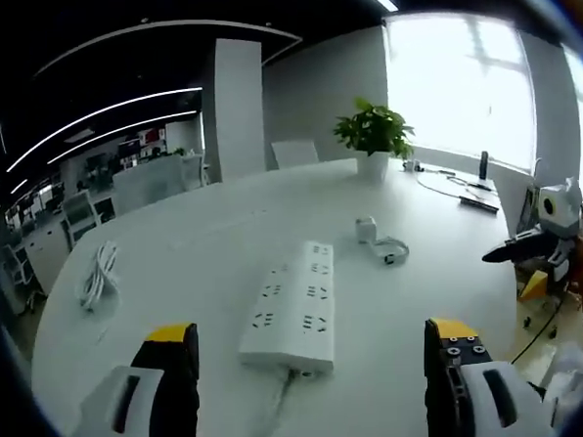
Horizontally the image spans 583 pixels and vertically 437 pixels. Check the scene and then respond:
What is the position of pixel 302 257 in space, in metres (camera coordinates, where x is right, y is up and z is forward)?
(0.016, -0.055, 0.287)

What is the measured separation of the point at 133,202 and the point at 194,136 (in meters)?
4.851

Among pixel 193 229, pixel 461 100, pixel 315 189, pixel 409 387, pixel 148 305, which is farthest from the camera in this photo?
pixel 461 100

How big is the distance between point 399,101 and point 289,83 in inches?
74.80

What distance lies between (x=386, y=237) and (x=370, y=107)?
0.695 m

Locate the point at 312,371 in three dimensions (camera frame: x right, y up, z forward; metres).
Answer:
(0.017, -0.142, 0.153)

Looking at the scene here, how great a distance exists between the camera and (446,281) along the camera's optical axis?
23.6 cm

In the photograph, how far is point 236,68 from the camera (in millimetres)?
2152

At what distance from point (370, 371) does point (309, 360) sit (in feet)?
0.204

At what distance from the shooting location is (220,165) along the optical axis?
2559mm

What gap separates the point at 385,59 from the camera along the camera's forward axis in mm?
1635

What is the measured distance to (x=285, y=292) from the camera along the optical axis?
22.5cm

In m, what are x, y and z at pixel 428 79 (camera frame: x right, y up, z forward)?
(1.377, 1.477, 1.419)

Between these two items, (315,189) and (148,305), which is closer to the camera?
(148,305)

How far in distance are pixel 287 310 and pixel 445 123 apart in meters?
2.262

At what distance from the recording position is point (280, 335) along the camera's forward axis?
168 millimetres

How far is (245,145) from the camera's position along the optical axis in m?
2.659

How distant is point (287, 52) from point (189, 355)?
3894 mm

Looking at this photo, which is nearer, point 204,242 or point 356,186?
point 204,242

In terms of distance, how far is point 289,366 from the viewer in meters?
0.155

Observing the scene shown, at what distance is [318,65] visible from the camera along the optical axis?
92.65 inches

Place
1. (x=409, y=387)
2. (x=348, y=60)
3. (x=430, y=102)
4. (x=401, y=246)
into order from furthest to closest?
(x=348, y=60), (x=430, y=102), (x=401, y=246), (x=409, y=387)

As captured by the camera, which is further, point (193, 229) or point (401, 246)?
point (193, 229)
